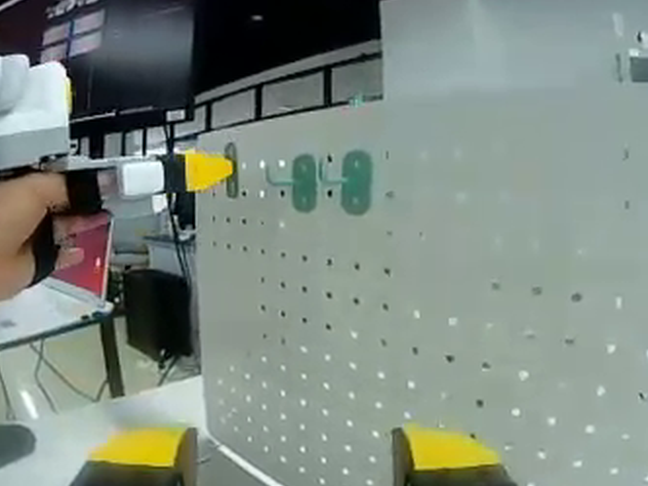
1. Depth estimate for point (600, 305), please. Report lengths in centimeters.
Approximately 19cm.
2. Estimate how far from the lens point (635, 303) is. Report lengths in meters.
Depth: 0.17m.
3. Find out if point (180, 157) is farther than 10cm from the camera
Yep
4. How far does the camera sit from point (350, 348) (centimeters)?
That's 31cm.
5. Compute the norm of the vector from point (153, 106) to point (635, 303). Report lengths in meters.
About 0.62m, straight-line.
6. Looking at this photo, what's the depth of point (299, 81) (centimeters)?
Estimated at 424cm.
